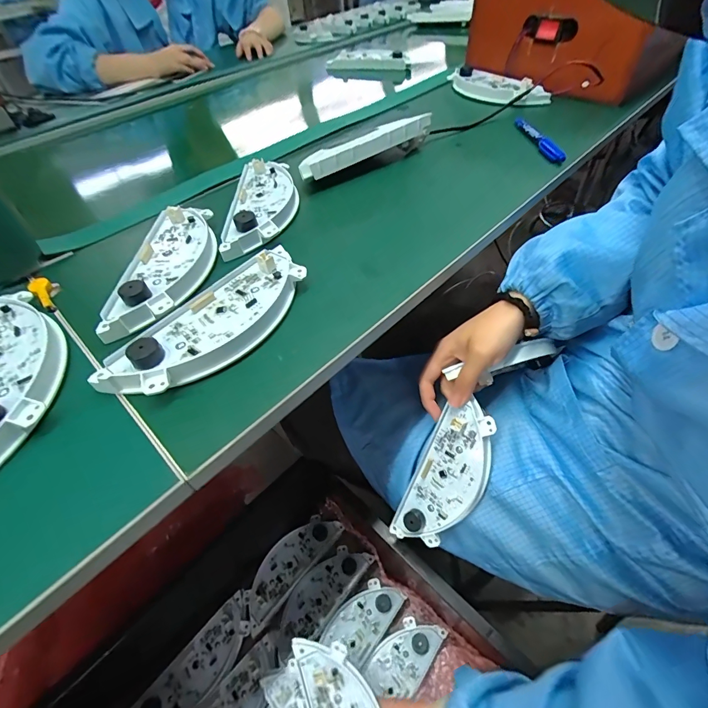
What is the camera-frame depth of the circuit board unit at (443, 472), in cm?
38.7
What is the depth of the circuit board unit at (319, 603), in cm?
53.4
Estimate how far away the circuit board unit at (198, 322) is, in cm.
28.3
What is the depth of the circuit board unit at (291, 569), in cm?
55.6
